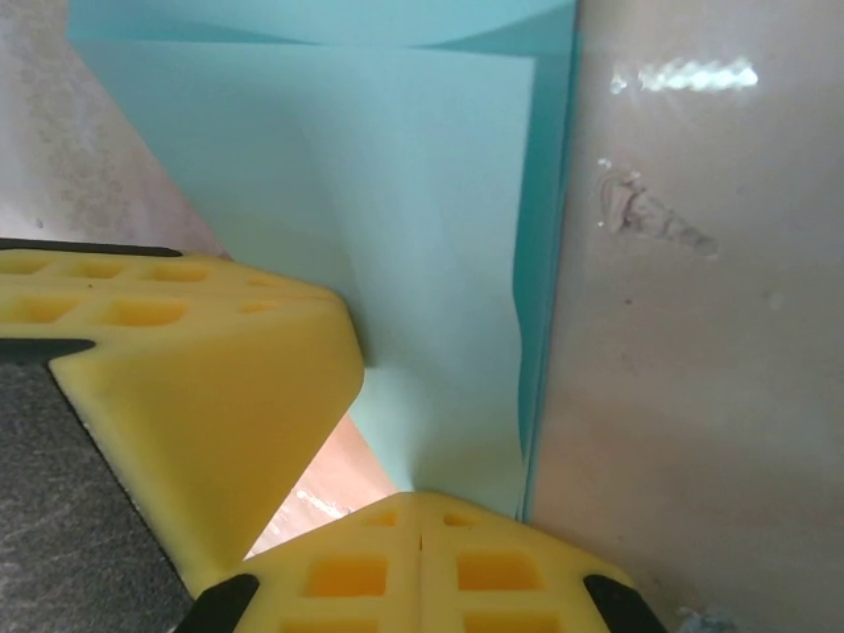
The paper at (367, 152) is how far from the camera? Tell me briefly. 6.9 cm from the camera.
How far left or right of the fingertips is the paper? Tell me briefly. My estimate is 0.8 cm left.
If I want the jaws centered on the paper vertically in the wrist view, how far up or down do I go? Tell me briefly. Target offset 6.3 cm up.
